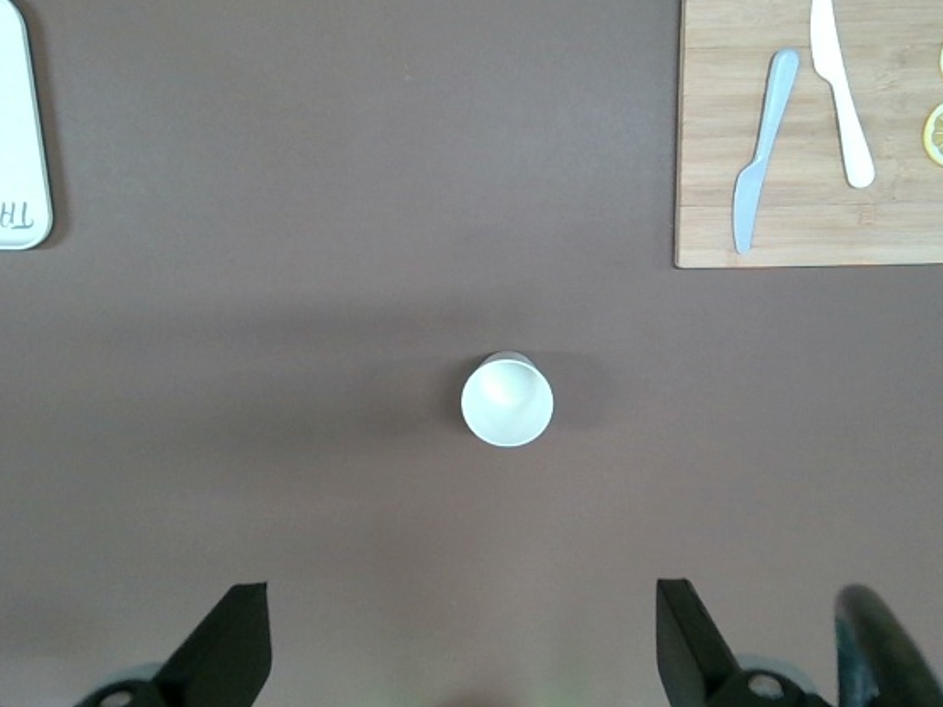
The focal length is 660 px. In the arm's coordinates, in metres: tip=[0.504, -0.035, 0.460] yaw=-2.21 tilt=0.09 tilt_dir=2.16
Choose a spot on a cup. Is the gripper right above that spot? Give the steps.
Cup: pixel (507, 400)
Where the gripper would land: (504, 316)
Error right in the image ≈ 0.004 m
Error up in the image ≈ -0.066 m
Image right, in the arm's axes = (cos(yaw), sin(yaw)) = (cos(-2.21), sin(-2.21)) = (-0.597, -0.803)
Image up, in the arm's axes = (-sin(yaw), cos(yaw)) = (0.803, -0.597)
Move = error right * image right + error up * image up = 0.004 * (-0.597, -0.803) + (-0.066) * (0.803, -0.597) = (-0.055, 0.036) m
Target = tip + move = (0.504, -0.035) + (-0.055, 0.036) = (0.449, 0.001) m
Length of the move = sqrt((-0.055)^2 + 0.036^2) = 0.066 m
Lined up (within 0.02 m)? 0.066 >= 0.02, so no
